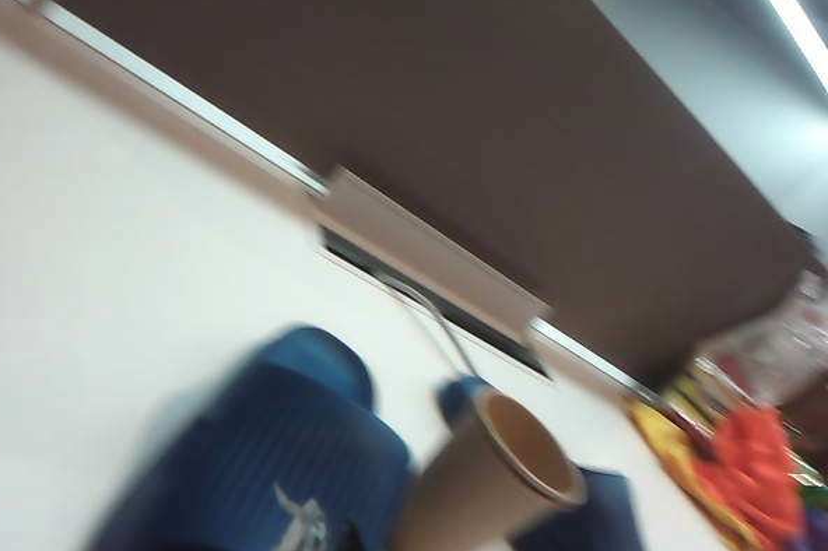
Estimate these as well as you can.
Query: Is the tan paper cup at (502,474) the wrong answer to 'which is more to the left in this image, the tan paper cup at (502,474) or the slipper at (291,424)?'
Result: Yes.
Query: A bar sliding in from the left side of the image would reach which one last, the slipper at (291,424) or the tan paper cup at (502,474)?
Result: The tan paper cup.
